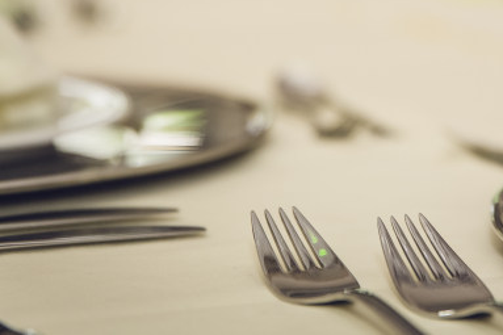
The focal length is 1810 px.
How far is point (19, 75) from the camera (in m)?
0.766
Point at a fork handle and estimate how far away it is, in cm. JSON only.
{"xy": [382, 312], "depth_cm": 55.8}
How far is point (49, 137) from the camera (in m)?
0.743
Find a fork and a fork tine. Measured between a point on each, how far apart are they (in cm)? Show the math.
Fork: at (314, 271), depth ≈ 60.9 cm
Fork tine: at (445, 251), depth ≈ 61.5 cm
Difference in the image plane ≈ 4.5 cm
Depth difference = 61.5 − 60.9 = 0.6 cm
Total distance = √(difference in the image plane² + depth difference²) = √(4.5² + 0.6²) = 4.5 cm
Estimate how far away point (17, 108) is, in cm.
76.8
